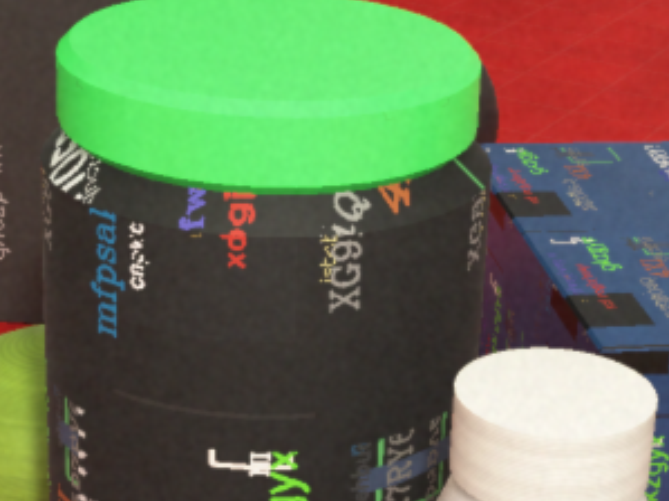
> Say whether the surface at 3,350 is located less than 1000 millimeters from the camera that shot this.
Yes
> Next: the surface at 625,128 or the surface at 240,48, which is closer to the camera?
The surface at 240,48
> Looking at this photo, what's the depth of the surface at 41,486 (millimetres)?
Approximately 393 millimeters
